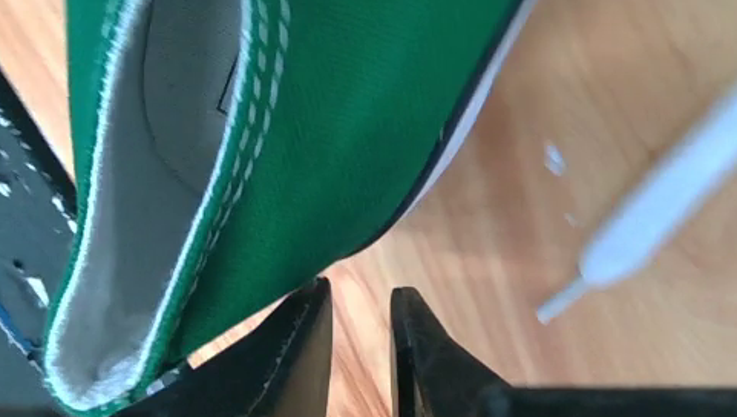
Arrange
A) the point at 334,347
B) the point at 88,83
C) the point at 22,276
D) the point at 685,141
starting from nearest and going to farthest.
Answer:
the point at 88,83, the point at 685,141, the point at 334,347, the point at 22,276

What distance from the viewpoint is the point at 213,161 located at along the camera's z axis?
114mm

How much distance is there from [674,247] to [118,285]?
0.11 m

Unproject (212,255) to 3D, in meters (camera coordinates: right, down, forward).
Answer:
(-0.027, 0.008, 0.117)

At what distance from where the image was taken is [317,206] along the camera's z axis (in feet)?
0.40

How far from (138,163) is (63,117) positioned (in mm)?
89

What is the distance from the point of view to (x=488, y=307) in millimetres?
169

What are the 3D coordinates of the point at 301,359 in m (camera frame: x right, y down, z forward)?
(-0.011, 0.025, 0.107)

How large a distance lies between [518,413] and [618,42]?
0.11 meters

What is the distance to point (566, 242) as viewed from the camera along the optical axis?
0.15m

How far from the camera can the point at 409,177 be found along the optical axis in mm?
130

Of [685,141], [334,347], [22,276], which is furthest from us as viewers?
[22,276]

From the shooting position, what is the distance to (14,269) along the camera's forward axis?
23.0 cm

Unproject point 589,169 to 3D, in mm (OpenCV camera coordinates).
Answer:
(47, -8, 139)

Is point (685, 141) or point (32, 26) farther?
point (32, 26)

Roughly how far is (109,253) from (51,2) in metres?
0.08

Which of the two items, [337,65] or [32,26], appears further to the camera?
[32,26]

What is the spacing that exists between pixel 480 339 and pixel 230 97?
0.332 feet

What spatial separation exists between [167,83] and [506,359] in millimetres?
118

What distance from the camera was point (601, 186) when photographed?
0.459 ft

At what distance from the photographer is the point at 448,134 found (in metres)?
0.13

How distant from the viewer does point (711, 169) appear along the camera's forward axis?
13.0 centimetres
